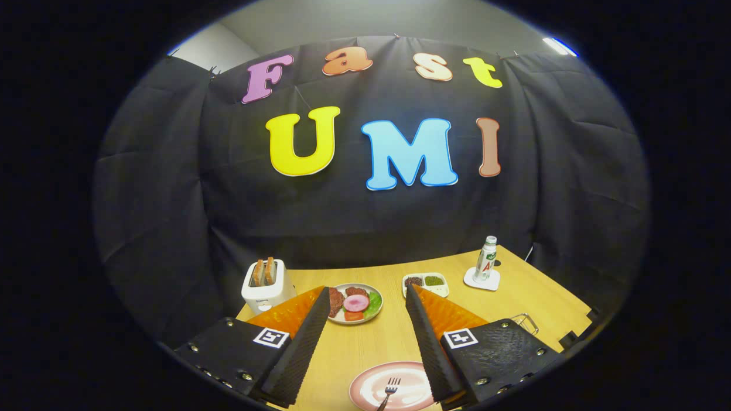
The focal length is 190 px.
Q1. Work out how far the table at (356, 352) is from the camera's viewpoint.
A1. 31.4 centimeters

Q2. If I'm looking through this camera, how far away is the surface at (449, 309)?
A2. 9.4 centimeters

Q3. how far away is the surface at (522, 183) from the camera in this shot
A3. 74.4 centimeters

